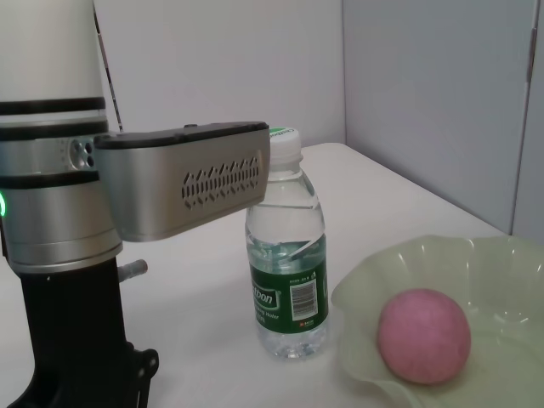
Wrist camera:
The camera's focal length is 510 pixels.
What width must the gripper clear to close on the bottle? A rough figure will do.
60 mm.
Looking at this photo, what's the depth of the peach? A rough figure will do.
352 mm.
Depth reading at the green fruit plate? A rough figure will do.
434 mm.
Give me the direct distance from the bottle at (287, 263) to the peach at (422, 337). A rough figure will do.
105 mm.
